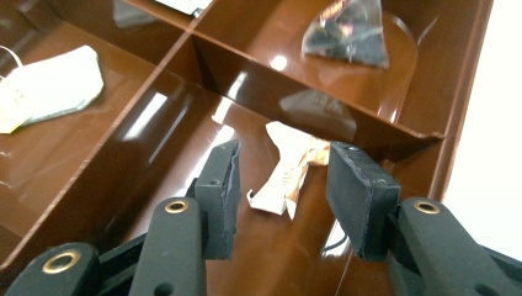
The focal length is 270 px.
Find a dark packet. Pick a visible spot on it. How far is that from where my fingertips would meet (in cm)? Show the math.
Where the fingertips would meet: pixel (283, 165), depth: about 11.4 cm
Dark packet: pixel (347, 32), depth: about 17.1 cm
Ahead = object depth - fingertip depth = 17.1 - 11.4 = 5.7 cm
Right of the fingertips: about 4.6 cm
Down from the fingertips: about -8.1 cm
Straight-line distance = sqrt(ahead^2 + right^2 + down^2) = sqrt(5.7^2 + 4.6^2 + (-8.1)^2) = 10.9 cm
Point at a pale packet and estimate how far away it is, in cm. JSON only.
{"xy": [53, 86], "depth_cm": 15.8}
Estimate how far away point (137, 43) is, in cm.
16.3
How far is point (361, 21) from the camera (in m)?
0.165
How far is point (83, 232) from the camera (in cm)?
12.4
